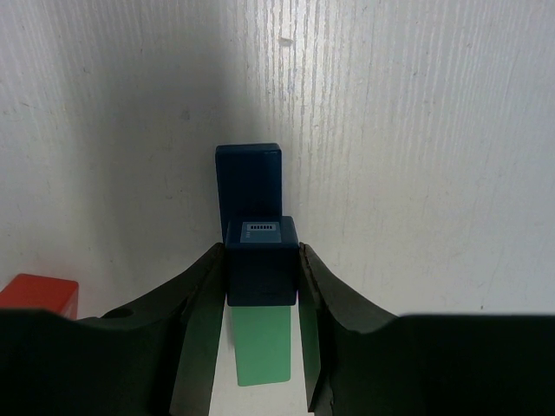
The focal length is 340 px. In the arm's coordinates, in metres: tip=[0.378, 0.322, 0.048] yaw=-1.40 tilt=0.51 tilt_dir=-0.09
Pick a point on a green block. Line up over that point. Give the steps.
Green block: at (261, 327)
Spot straight below the gripper: (263, 250)
Offset right in the image: about -0.001 m
Offset up in the image: about -0.047 m
Image right, in the arm's axes = (cos(yaw), sin(yaw)) = (cos(-1.40), sin(-1.40)) = (0.170, -0.985)
Image up, in the arm's axes = (-sin(yaw), cos(yaw)) = (0.985, 0.170)
Move = offset right * image right + offset up * image up = -0.001 * (0.170, -0.985) + (-0.047) * (0.985, 0.170) = (-0.046, -0.007) m
Goal = tip + move = (0.378, 0.322) + (-0.046, -0.007) = (0.332, 0.315) m
Length of the move = sqrt((-0.046)^2 + (-0.007)^2) = 0.047 m
Already lined up (within 0.02 m)? 0.047 >= 0.02, so no
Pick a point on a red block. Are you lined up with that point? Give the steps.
Red block: at (55, 295)
Spot straight below the gripper: (263, 250)
Offset right in the image: about -0.104 m
Offset up in the image: about -0.032 m
Image right, in the arm's axes = (cos(yaw), sin(yaw)) = (cos(-1.40), sin(-1.40)) = (0.170, -0.985)
Image up, in the arm's axes = (-sin(yaw), cos(yaw)) = (0.985, 0.170)
Move = offset right * image right + offset up * image up = -0.104 * (0.170, -0.985) + (-0.032) * (0.985, 0.170) = (-0.049, 0.097) m
Goal = tip + move = (0.378, 0.322) + (-0.049, 0.097) = (0.329, 0.419) m
Length of the move = sqrt((-0.049)^2 + 0.097^2) = 0.109 m
Lined up (within 0.02 m)? 0.109 >= 0.02, so no
